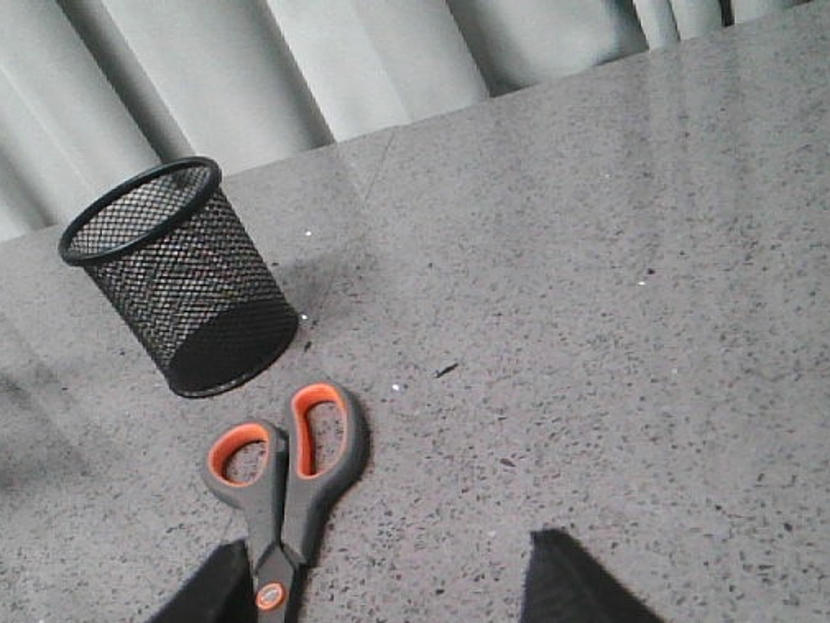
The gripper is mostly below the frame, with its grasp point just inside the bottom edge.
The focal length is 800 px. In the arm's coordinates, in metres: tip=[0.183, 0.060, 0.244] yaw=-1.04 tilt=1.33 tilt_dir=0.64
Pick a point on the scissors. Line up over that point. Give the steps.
Scissors: pixel (276, 526)
Where the gripper would land: below the image
Error right in the image ~ -0.101 m
Error up in the image ~ 0.153 m
Image right, in the arm's axes = (cos(yaw), sin(yaw)) = (cos(-1.04), sin(-1.04)) = (0.506, -0.862)
Image up, in the arm's axes = (-sin(yaw), cos(yaw)) = (0.862, 0.506)
Move = error right * image right + error up * image up = -0.101 * (0.506, -0.862) + 0.153 * (0.862, 0.506) = (0.081, 0.164) m
Goal = tip + move = (0.183, 0.060) + (0.081, 0.164) = (0.264, 0.224) m
Length of the move = sqrt(0.081**2 + 0.164**2) = 0.183 m
Lined up before the move (within 0.02 m)? 0.183 >= 0.02, so no
